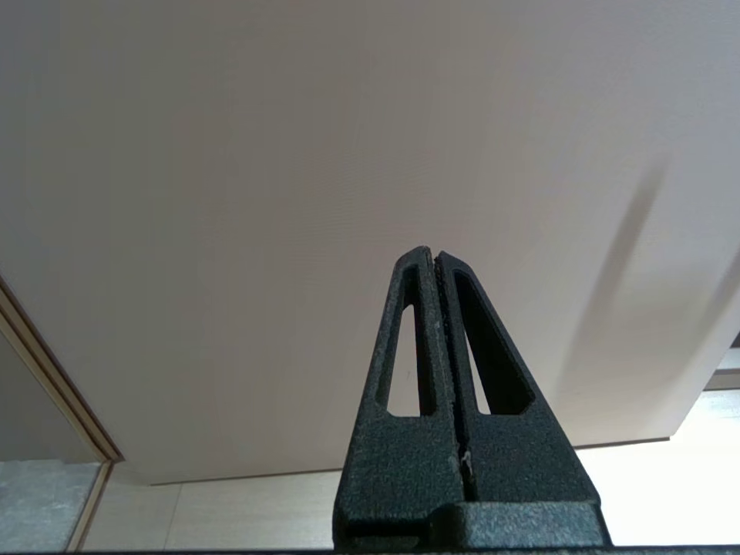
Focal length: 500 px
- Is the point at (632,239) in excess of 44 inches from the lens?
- No
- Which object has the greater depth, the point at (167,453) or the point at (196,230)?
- The point at (167,453)
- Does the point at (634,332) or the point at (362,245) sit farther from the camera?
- The point at (634,332)
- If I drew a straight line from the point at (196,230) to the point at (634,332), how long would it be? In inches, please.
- Approx. 23.5 inches
